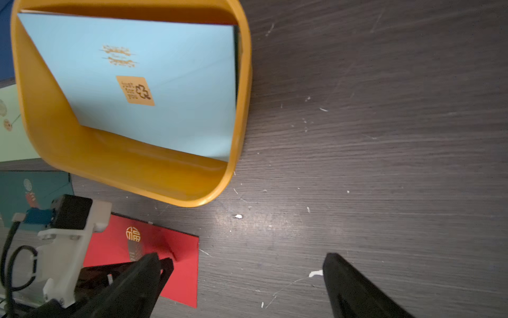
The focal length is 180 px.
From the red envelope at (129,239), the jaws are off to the right as seen in the photo.
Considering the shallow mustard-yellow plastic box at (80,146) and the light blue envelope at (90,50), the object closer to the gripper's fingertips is the light blue envelope.
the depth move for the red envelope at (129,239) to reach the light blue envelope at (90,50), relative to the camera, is closer
